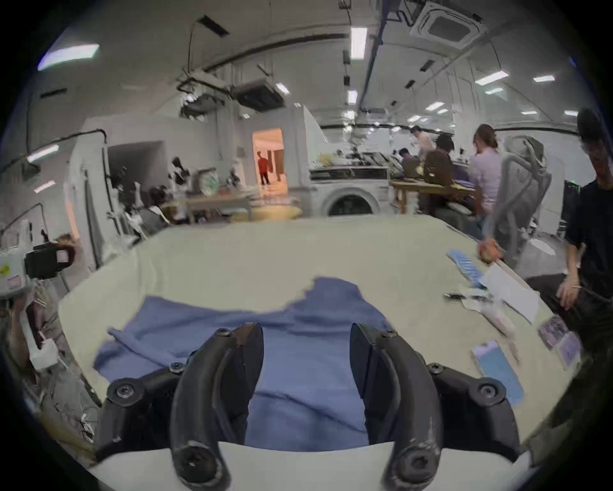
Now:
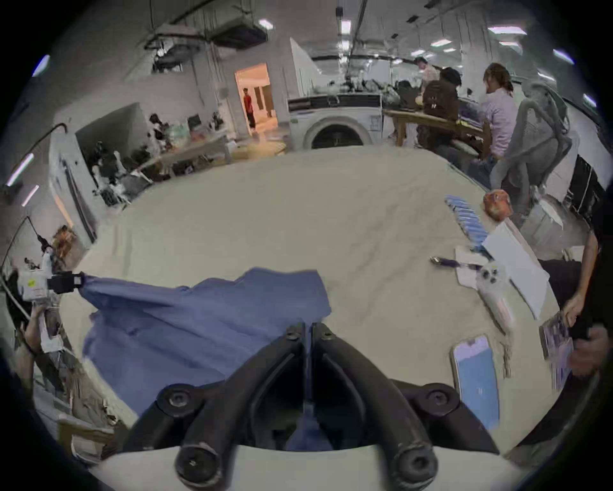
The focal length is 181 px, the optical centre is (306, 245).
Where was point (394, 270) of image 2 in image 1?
[416, 304]
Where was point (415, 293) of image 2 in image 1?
[434, 317]
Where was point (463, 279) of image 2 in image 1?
[468, 306]
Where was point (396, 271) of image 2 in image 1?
[418, 305]
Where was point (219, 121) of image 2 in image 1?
[236, 178]
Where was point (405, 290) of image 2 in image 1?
[427, 316]
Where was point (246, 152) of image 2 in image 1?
[262, 213]
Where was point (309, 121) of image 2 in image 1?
[327, 190]
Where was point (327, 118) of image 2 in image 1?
[342, 188]
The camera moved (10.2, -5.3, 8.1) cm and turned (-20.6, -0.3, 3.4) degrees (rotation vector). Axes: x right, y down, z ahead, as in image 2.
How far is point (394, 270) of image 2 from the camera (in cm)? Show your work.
Match in image 1: (416, 304)
Lens distortion: too large to triangulate
Depth by eye: about 27.6 cm
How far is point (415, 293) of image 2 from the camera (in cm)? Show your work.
Match in image 1: (434, 317)
Lens distortion: too large to triangulate
Depth by eye: about 24.0 cm
